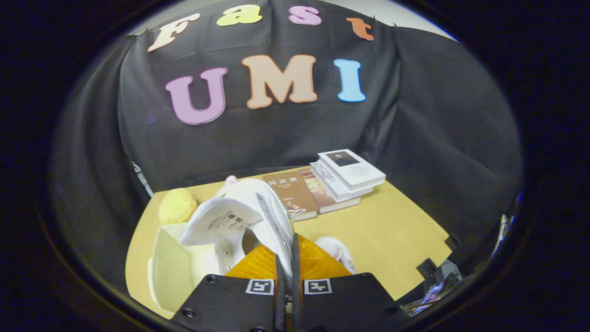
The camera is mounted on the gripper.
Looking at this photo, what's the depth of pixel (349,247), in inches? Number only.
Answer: 15.3
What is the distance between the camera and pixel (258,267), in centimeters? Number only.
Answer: 8.2
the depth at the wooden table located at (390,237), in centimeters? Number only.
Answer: 40.2
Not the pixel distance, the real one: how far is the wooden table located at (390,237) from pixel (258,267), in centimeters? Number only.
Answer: 49.9
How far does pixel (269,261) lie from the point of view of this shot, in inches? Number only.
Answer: 3.5
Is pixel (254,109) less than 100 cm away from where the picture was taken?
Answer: Yes.
